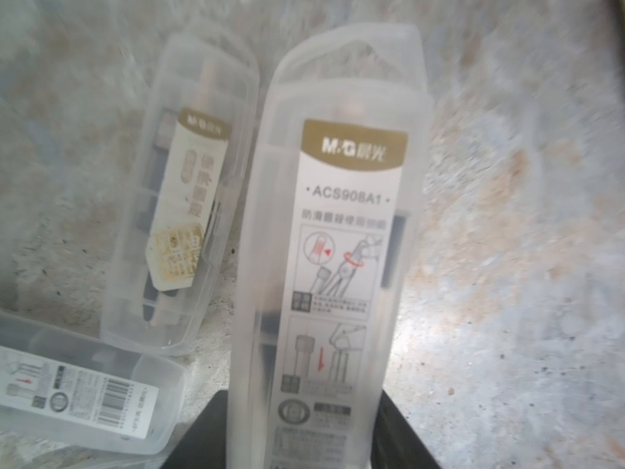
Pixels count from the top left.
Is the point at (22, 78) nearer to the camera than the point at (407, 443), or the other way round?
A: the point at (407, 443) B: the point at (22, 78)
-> A
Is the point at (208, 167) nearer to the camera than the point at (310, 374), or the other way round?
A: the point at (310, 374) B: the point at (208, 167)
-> A
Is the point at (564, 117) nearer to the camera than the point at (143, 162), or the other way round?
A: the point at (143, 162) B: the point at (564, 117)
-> A
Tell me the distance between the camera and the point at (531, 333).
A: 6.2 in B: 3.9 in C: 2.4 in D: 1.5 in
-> A
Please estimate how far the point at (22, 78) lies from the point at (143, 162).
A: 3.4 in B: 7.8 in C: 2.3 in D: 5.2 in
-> C
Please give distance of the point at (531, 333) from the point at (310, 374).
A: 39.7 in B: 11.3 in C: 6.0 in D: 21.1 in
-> C
